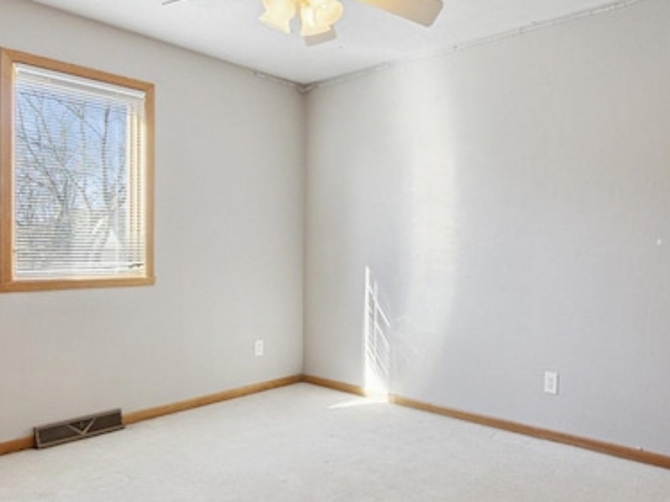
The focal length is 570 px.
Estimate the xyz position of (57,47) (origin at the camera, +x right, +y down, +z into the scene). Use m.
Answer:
(-1.59, -1.19, 3.52)

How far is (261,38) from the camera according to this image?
376cm

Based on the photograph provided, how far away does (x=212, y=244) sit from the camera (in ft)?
14.0

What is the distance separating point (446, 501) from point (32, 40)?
10.9 feet

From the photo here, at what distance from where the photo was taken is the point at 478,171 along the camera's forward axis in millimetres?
3617

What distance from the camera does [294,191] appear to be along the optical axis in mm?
4797

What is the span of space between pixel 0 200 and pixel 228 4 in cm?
164

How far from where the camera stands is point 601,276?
302 centimetres

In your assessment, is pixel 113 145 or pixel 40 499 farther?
pixel 113 145

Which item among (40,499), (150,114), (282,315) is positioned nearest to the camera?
(40,499)

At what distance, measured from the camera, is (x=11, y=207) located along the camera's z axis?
3.36m

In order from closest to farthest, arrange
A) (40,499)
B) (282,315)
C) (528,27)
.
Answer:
(40,499) → (528,27) → (282,315)

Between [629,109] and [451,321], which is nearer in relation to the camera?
[629,109]

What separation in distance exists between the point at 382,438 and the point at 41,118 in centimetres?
273

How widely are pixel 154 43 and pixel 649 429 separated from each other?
385cm

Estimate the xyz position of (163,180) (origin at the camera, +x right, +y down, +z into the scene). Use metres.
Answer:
(-1.14, -0.48, 3.99)

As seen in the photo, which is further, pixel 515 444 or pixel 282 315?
pixel 282 315

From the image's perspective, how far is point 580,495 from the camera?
2.50 metres

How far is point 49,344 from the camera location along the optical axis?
3514 mm

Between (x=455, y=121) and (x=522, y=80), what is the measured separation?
0.54 metres

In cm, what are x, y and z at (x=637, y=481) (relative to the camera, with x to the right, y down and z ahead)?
(148, 113, 262)

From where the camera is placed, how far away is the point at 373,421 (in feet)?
12.2

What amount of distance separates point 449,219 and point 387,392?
138 cm
